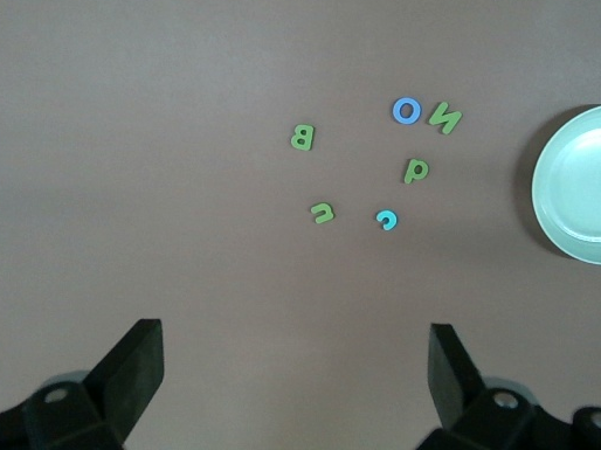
how far in front of the tool tip is the green group @ (x=415, y=171), along the approach
(Unit: cm) Roughly is fine. Just the number. -> 41
vertical distance from gripper axis to the green group @ (x=415, y=171) (tool frame) (cm)? Roughly is fine. -> up by 3
Am I to the right of the green group @ (x=415, y=171), meaning I should slide left? (yes/no) -> No.
